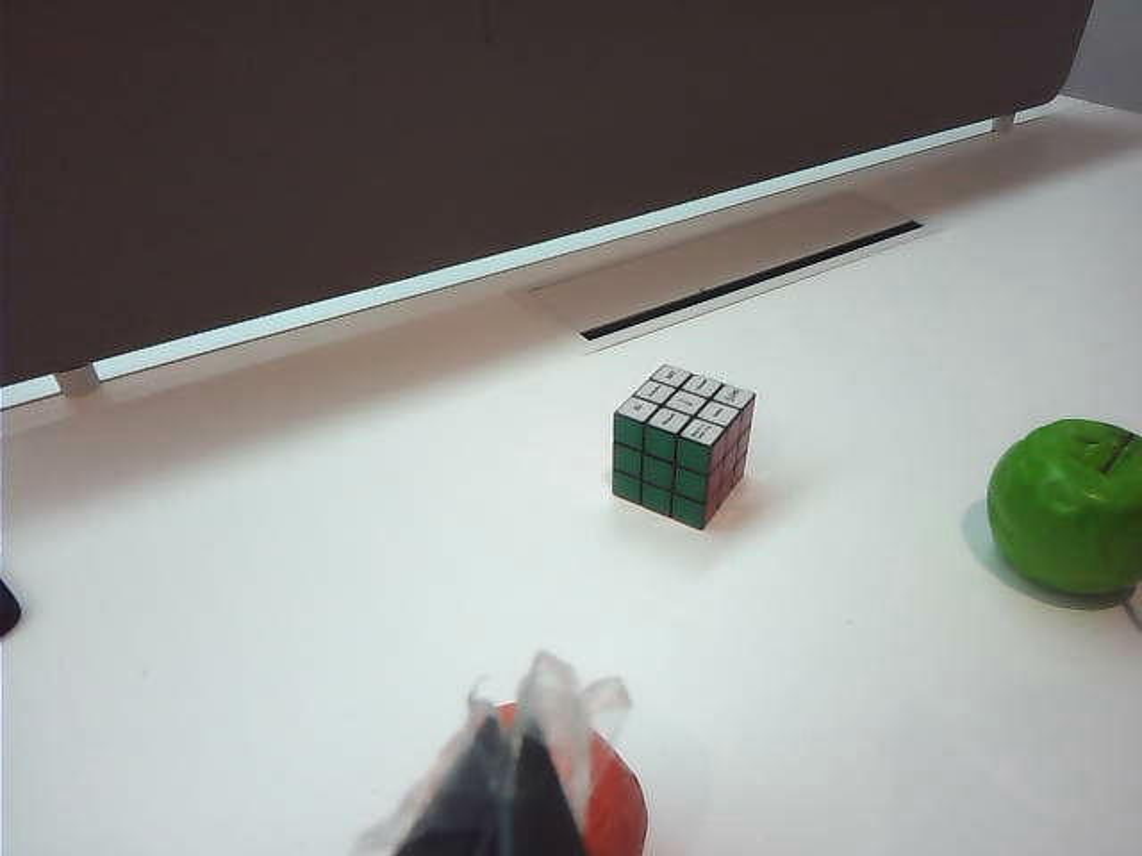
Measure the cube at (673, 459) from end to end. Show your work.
Actual size: about 7.8 cm
Opposite edges: (656, 511), (702, 375)
Size in the image = sqrt((702 - 656)^2 + (511 - 375)^2) = 144 px
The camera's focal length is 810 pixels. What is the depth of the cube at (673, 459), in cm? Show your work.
Distance = focal length * actual size / size in the image = 810 * 7.8 / 144 = 43.9 cm
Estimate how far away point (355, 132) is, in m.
0.54
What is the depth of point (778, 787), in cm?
31.8
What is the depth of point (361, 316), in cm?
62.5
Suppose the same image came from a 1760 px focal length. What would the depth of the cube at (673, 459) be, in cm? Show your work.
Distance = focal length * actual size / size in the image = 1760 * 7.8 / 144 = 95.3 cm
